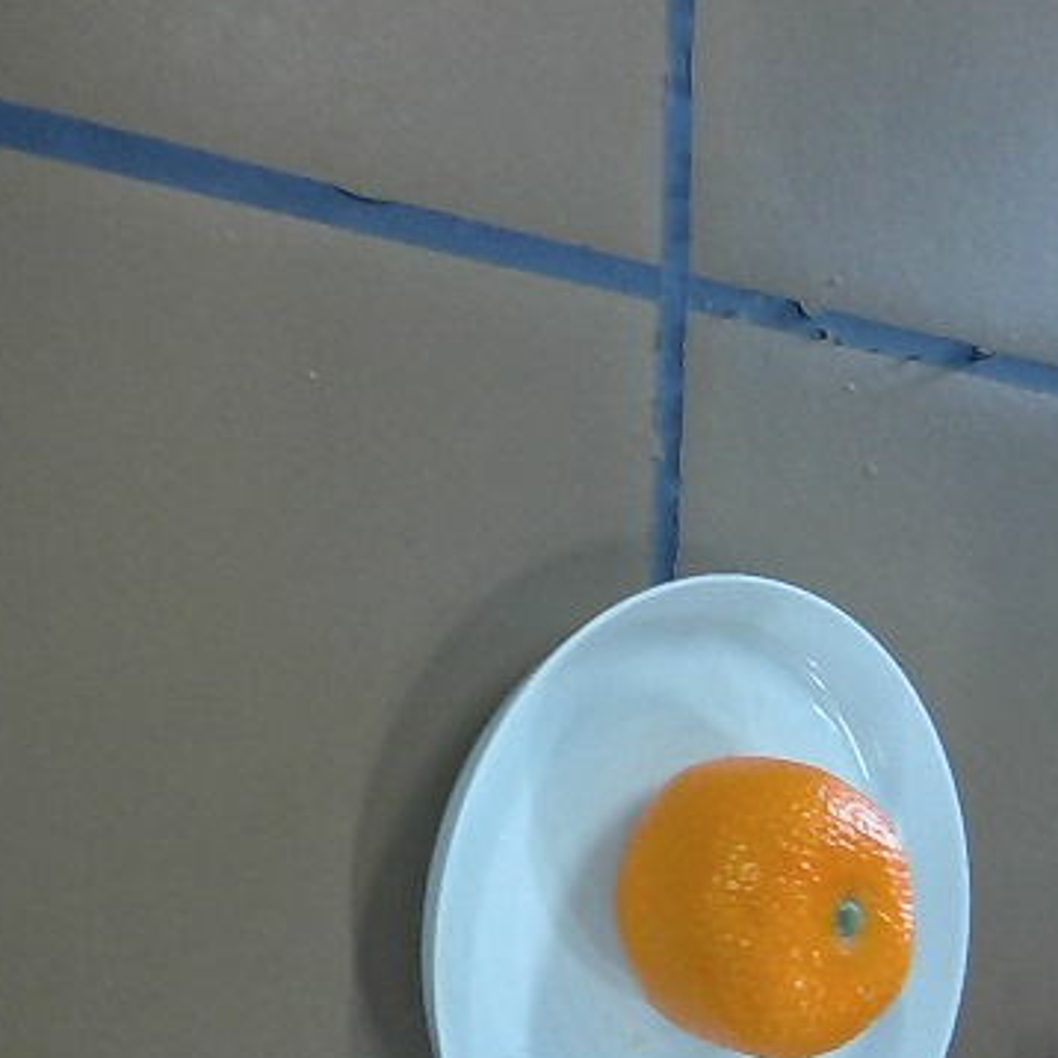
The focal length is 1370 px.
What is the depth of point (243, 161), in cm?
31.4
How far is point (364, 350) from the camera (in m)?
0.329
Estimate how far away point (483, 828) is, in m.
0.338
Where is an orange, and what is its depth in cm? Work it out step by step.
Position in the image: (766, 896)
Edge pixels: (765, 760), (765, 1056)
Span in pixels = 1056 - 760 = 296 px
Actual span ~ 7.2 cm
Distance from the camera = focal length * actual span / span in pixels = 1370 * 7.2 / 296 = 33.3 cm
